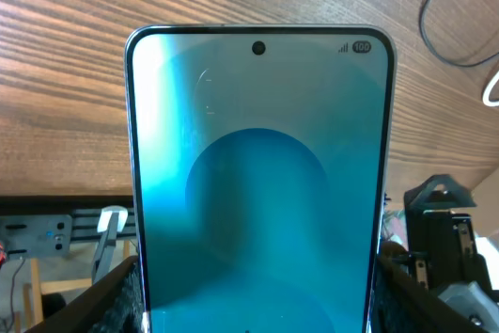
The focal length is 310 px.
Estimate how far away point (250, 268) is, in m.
0.091
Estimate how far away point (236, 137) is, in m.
0.082
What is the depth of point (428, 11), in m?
0.325
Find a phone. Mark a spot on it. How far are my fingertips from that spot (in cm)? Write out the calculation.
Where the fingertips would meet: pixel (254, 272), depth ≈ 9.5 cm
Phone: pixel (259, 101), depth ≈ 8.1 cm
Forward = object depth − fingertip depth = 8.1 − 9.5 = -1.4 cm
Right of the fingertips ≈ 0.2 cm
Down from the fingertips ≈ -5.0 cm
Total distance = √(forward² + right² + down²) = √((-1.4)² + 0.2² + (-5.0)²) = 5.2 cm
